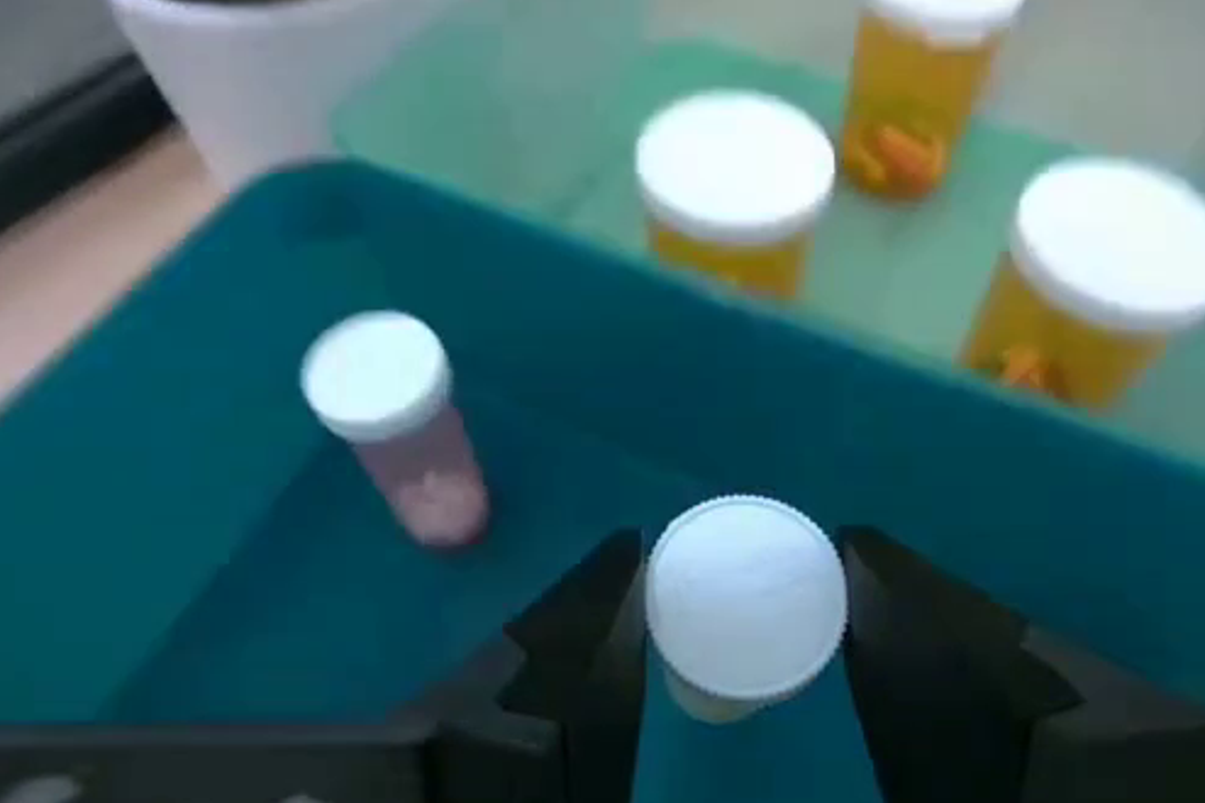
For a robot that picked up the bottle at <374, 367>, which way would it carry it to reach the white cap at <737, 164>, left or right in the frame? right
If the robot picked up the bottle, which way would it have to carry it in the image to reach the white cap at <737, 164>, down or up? up
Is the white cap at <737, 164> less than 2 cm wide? no
